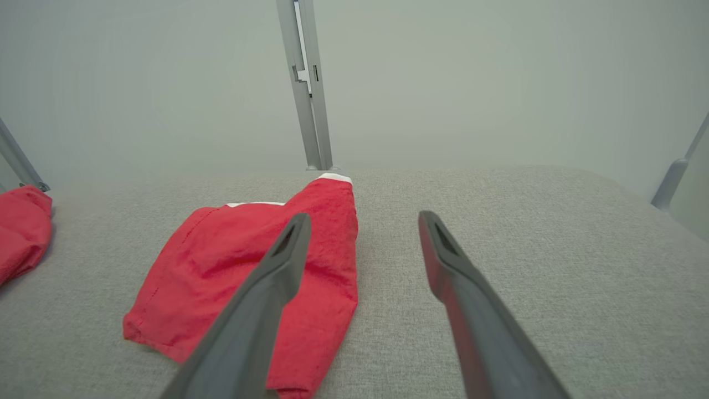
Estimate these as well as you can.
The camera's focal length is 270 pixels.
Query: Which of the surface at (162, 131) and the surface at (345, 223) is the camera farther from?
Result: surface at (162, 131)
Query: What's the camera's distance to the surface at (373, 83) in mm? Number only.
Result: 652
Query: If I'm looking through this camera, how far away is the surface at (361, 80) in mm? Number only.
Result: 652
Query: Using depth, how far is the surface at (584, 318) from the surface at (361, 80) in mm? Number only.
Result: 605
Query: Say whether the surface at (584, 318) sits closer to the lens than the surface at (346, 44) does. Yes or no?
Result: yes
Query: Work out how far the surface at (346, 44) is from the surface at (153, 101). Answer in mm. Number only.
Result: 555
